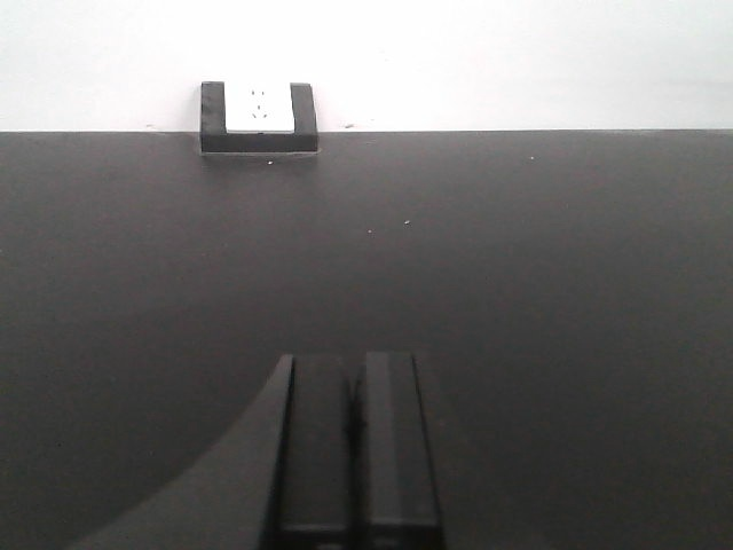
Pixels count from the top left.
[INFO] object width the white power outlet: 84 mm
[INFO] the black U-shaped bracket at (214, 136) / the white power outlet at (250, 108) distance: 63 mm
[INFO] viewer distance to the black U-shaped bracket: 708 mm
